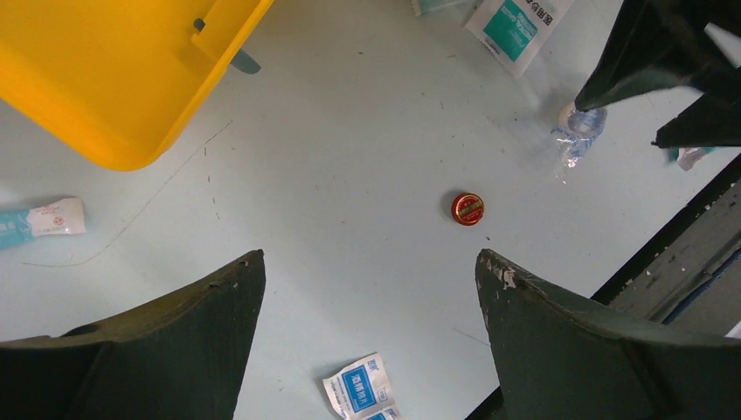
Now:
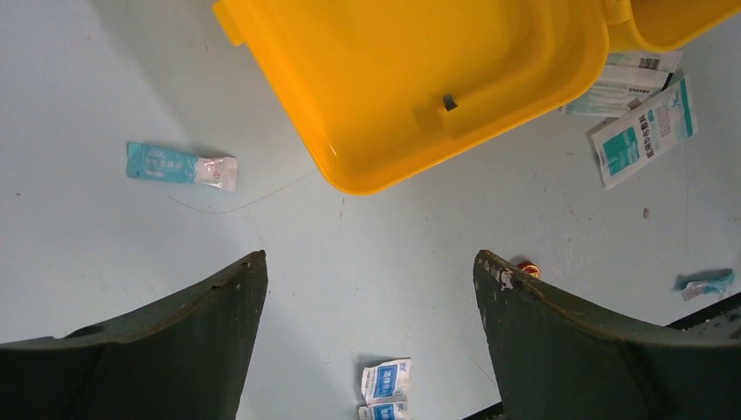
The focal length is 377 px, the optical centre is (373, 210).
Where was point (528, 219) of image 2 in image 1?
[439, 145]
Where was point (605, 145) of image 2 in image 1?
[487, 30]
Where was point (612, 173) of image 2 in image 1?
[514, 58]
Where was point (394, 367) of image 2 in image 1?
[361, 369]
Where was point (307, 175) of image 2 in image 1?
[161, 187]
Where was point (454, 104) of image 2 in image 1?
[204, 23]
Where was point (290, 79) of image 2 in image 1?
[22, 73]
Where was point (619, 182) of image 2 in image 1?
[529, 64]
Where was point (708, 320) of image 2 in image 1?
[732, 184]
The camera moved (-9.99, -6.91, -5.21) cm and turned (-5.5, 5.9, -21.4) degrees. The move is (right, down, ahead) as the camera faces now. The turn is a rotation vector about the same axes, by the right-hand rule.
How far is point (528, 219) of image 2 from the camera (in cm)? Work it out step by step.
Match in image 1: (439, 145)
Lens distortion: small
Without the rotation = (439, 145) rotated by (5.5, -5.9, 21.4) degrees = (427, 131)
Parallax in x = 427 - 528 = -101 px
Pixels from centre = 427 - 373 = 54 px
Depth = (focal length * move right - pixels from centre * move ahead) / parallax = (377 * (-9.99) - 54 * (-5.21)) / (-101) = (-3766.23 - (-281.34)) / (-101) = -3484.89 / (-101) = 34.5 cm
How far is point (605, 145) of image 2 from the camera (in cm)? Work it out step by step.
Match in image 1: (487, 30)
Lens distortion: small
Without the rotation = (487, 30) rotated by (5.5, -5.9, 21.4) degrees = (515, 40)
Parallax in y = 40 - 145 = -105 px
Pixels from centre = 40 - 210 = -170 px
Depth = (focal length * move down - pixels from centre * move ahead) / parallax = (377 * (-6.91) - (-170) * (-5.21)) / (-105) = (-2605.07 - 885.7) / (-105) = -3490.77 / (-105) = 33.2 cm
